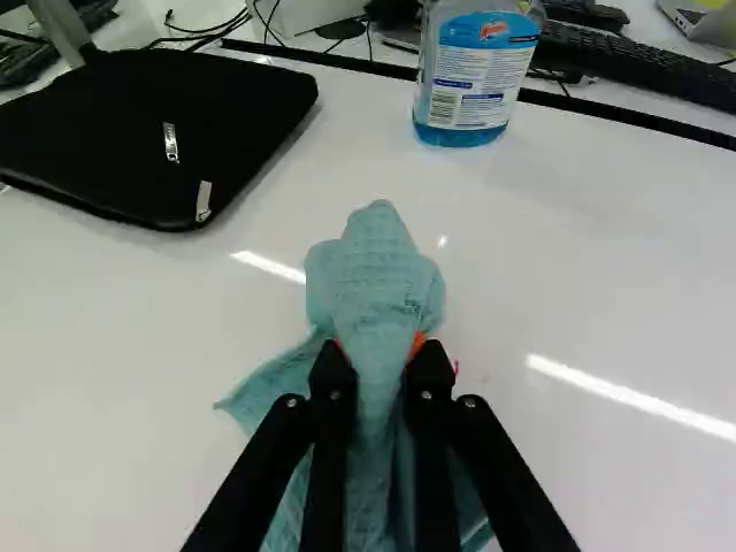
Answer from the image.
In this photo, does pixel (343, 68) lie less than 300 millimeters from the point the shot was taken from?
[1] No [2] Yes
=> 1
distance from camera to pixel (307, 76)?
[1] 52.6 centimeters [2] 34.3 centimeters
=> 2
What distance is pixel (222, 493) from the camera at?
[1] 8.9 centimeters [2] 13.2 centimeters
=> 1
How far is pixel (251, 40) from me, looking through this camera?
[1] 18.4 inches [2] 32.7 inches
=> 1
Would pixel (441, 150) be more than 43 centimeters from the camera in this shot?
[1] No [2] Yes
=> 1
